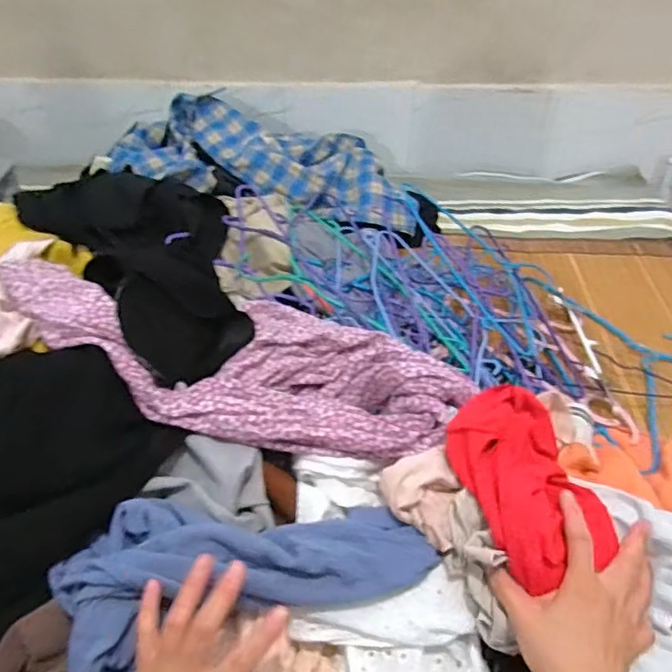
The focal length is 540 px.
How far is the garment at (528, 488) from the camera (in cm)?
48.7
